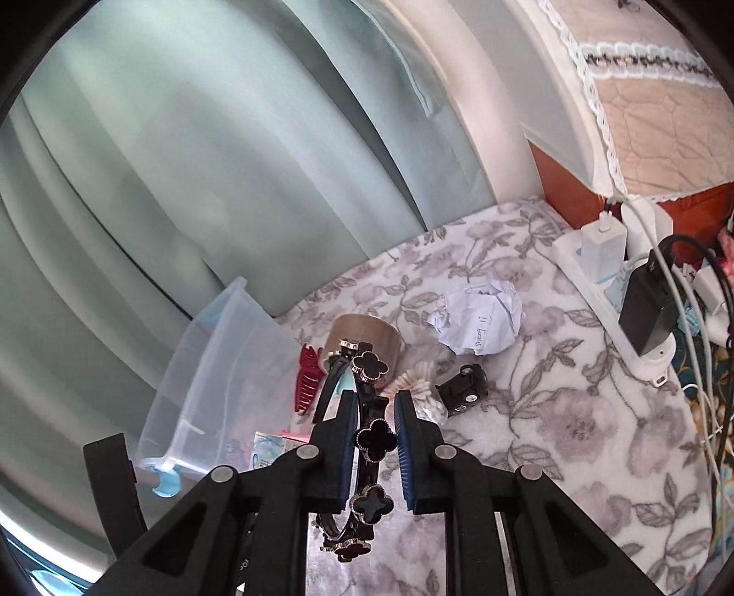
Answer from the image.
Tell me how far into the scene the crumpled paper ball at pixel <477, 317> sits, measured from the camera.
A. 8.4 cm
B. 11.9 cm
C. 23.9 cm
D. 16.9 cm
C
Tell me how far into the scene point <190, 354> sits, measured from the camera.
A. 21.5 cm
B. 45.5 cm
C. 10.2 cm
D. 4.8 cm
B
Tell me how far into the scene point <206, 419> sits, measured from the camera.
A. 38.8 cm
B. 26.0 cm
B
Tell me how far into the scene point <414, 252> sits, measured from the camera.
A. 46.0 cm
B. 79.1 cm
A
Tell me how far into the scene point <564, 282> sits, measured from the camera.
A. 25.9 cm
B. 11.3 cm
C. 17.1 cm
A
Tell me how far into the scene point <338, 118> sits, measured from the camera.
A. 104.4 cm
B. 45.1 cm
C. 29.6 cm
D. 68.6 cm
C
